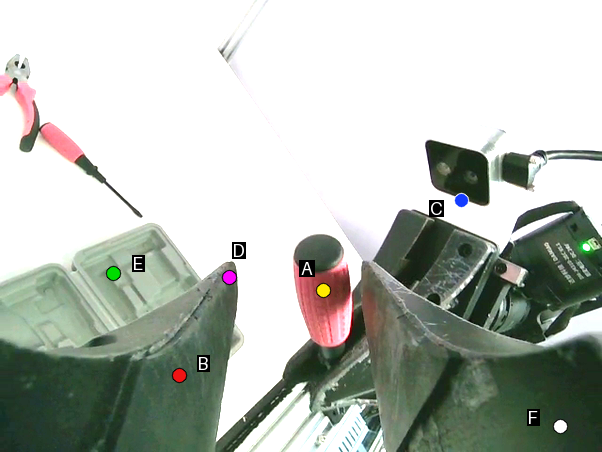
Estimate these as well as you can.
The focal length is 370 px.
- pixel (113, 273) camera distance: 42.3 centimeters
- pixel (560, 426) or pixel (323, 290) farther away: pixel (323, 290)
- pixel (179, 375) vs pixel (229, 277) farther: pixel (229, 277)
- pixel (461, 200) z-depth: 22.3 centimeters
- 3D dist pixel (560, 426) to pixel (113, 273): 45.9 centimeters
